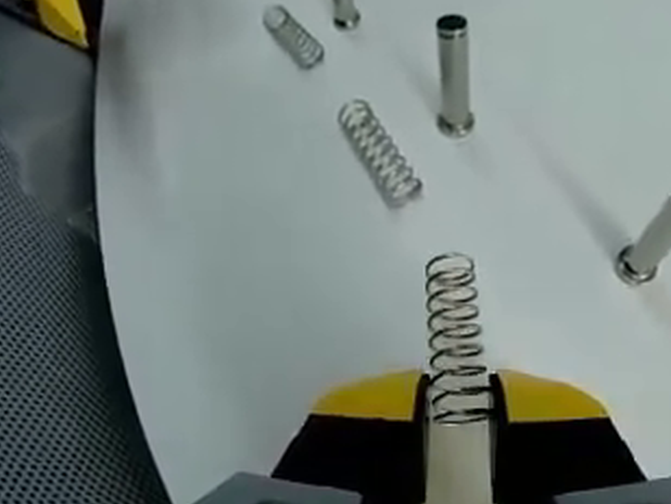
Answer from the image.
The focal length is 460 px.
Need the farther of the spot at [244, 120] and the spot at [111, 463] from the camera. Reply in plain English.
That's the spot at [244, 120].

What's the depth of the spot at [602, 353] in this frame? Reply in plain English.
I'd estimate 5.6 in.

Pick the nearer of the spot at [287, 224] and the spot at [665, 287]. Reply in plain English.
Looks like the spot at [665, 287].

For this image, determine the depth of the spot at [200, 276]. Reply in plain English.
Roughly 7.8 in.

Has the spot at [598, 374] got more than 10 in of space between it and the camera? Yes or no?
No.

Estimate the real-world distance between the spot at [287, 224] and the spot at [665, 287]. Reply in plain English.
About 6.2 in.

